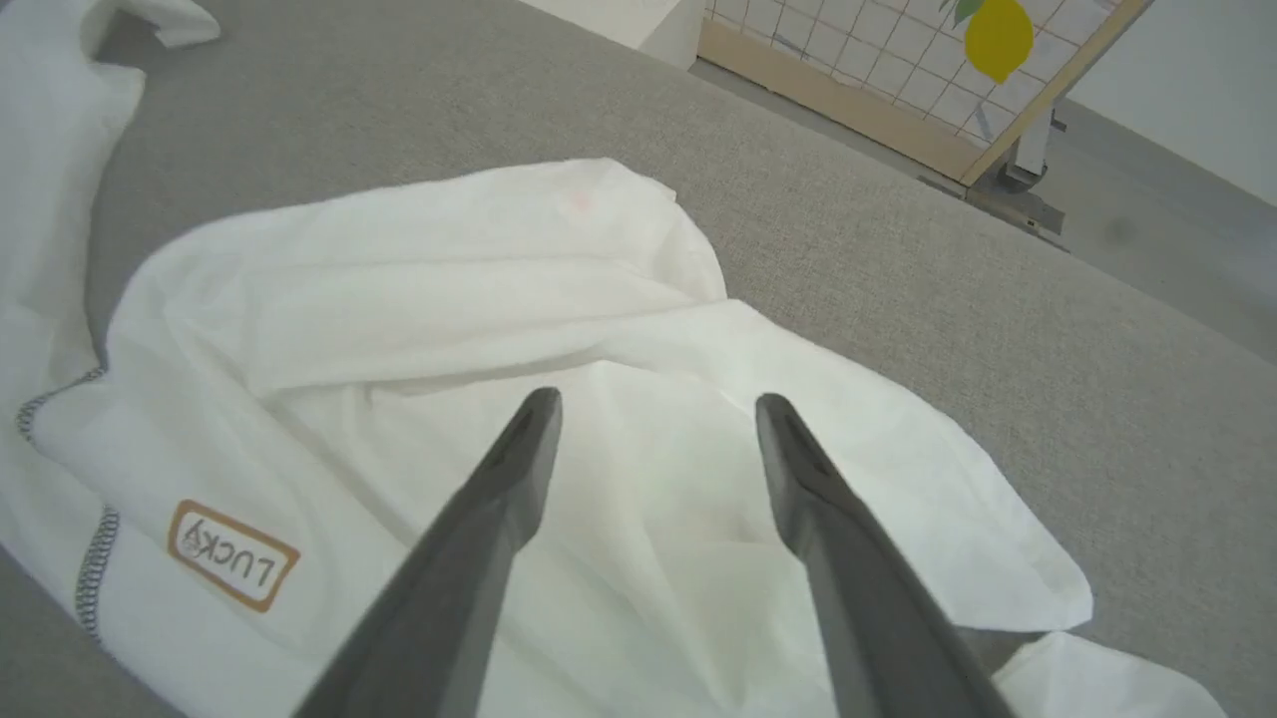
Query: Does the LUCKY label measure less than 1.6 inches from side to side? Reply YES or NO.
Result: YES
Query: distance camera the LUCKY label
Measure in inches.
Result: It's roughly 6.5 inches from the lens.
